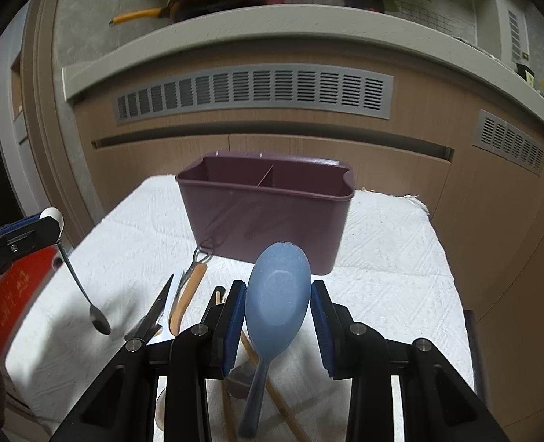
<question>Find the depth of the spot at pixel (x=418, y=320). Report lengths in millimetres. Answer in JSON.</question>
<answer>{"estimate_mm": 191}</answer>
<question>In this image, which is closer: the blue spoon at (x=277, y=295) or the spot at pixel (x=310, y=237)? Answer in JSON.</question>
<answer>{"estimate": "blue spoon at (x=277, y=295)"}</answer>
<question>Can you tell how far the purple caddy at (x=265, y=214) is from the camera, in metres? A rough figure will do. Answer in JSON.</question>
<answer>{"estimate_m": 0.22}</answer>
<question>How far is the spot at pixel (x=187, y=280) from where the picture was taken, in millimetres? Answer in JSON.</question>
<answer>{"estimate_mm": 250}</answer>
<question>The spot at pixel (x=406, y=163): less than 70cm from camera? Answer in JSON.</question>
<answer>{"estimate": true}</answer>
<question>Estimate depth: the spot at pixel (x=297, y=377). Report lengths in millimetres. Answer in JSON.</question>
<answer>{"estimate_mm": 161}</answer>
